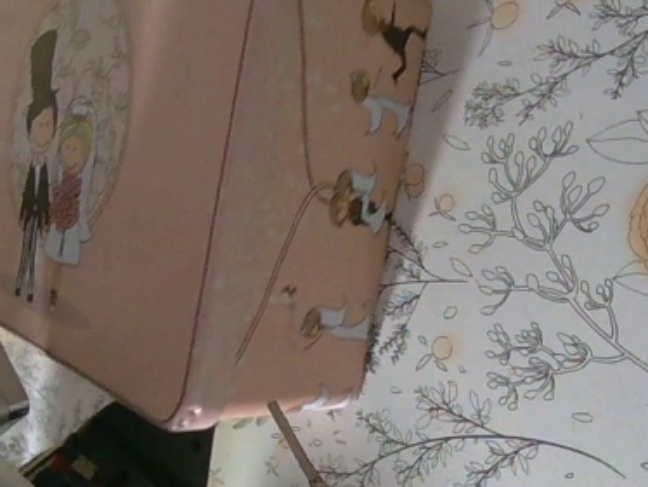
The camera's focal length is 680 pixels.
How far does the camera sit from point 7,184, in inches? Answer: Approx. 13.3 in.
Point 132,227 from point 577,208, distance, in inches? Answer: Approx. 6.1 in.
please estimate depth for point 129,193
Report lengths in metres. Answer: Approx. 0.254 m.
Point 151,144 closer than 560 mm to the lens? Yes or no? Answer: Yes.
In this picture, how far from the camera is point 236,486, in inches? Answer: Approx. 12.9 in.
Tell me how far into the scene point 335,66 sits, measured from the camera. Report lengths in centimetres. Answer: Approx. 23.9 cm.
